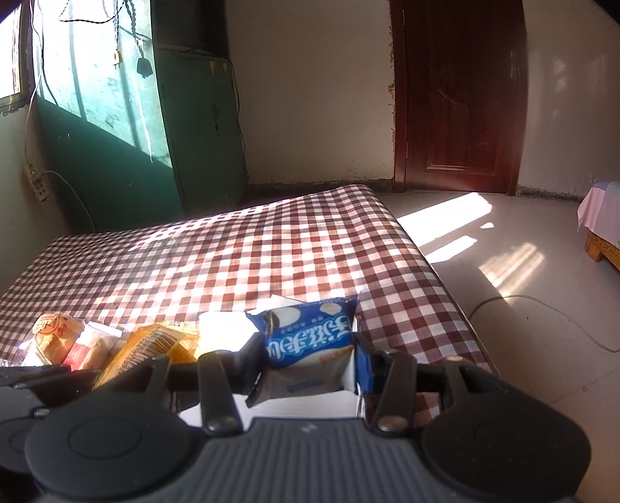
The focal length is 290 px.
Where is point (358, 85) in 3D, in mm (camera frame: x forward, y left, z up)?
(1272, -253, 971)

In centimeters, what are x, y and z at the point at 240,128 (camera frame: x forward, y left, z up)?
(136.6, 36.7, 75.4)

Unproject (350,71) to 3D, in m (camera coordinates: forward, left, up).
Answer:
(1.224, -0.212, 1.034)

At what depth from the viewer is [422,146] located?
1465 millimetres

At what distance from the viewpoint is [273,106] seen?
1330 millimetres

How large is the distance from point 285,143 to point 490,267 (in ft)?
3.90

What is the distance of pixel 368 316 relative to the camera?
0.30m

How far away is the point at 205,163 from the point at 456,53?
4.756 feet

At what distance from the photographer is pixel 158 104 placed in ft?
2.06

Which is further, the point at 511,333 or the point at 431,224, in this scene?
the point at 431,224

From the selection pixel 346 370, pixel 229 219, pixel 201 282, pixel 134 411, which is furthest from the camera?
pixel 229 219

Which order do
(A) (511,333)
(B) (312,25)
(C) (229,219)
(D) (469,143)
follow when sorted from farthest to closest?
(D) (469,143) > (B) (312,25) > (A) (511,333) > (C) (229,219)

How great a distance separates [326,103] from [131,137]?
102.2cm

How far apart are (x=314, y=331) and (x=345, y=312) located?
1.9 cm

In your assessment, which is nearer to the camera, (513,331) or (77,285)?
(77,285)

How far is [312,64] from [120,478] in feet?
5.25

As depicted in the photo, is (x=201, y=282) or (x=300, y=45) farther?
(x=300, y=45)

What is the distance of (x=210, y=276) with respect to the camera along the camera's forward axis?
0.39m

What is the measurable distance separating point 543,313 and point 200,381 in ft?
3.73

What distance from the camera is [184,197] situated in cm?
84.2

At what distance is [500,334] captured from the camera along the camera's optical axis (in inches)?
29.67

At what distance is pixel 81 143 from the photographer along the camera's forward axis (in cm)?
67.4

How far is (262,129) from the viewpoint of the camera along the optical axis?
4.609ft
